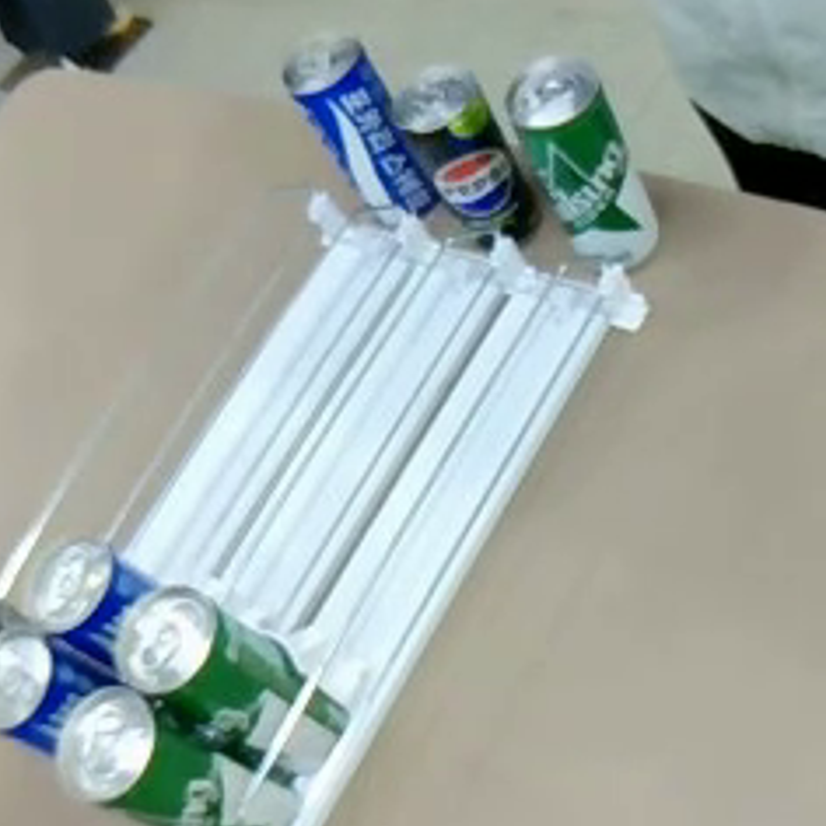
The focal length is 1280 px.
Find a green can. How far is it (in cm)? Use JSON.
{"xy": [561, 113], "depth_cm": 63.1}
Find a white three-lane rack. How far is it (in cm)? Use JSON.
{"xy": [330, 505], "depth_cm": 71.4}
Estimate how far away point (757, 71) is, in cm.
91.1
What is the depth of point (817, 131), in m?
0.958
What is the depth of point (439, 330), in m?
0.750
